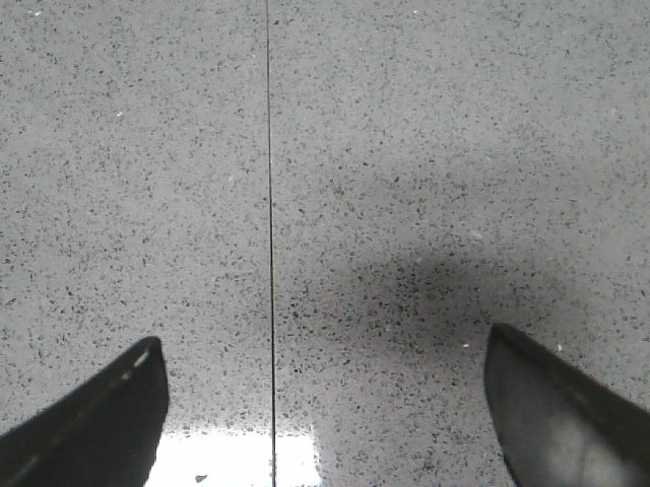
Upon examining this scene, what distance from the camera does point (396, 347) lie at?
0.29 m

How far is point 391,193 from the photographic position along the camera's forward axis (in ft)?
1.02

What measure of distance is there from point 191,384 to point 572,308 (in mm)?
225

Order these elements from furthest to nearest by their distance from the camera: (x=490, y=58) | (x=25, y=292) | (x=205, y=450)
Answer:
1. (x=490, y=58)
2. (x=25, y=292)
3. (x=205, y=450)

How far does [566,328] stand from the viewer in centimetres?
29.1

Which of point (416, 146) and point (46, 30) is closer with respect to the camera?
point (416, 146)

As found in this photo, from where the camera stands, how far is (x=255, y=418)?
0.930ft

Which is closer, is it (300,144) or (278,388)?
(278,388)

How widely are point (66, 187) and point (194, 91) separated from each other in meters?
0.10

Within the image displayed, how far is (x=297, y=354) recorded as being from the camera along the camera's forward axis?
29.1 centimetres

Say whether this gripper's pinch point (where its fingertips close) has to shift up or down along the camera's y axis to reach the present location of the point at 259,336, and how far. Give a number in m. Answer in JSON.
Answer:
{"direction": "down", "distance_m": 0.029}

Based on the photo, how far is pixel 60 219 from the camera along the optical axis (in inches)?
12.25

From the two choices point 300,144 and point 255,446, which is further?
point 300,144

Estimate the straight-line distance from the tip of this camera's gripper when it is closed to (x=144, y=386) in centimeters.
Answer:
4.1

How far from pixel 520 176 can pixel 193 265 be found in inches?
8.21

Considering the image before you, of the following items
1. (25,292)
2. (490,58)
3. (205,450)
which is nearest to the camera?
(205,450)

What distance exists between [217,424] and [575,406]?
0.24 m

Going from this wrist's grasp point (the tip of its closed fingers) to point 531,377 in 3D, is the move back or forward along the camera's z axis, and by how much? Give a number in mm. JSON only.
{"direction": "back", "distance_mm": 22}

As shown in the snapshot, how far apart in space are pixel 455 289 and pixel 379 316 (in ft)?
0.16

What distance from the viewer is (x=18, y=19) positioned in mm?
343

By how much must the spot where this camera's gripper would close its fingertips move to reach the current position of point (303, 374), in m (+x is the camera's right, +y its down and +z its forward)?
(-0.014, 0.050, 0.172)

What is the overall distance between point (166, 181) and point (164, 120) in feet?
0.14

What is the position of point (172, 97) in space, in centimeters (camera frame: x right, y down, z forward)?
(-9.8, -8.7, 32.8)

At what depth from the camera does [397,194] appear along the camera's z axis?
1.020 ft

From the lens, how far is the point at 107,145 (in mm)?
321

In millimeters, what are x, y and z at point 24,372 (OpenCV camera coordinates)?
(-171, 81, 291)

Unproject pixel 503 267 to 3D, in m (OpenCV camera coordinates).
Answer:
(0.108, 0.021, 0.300)
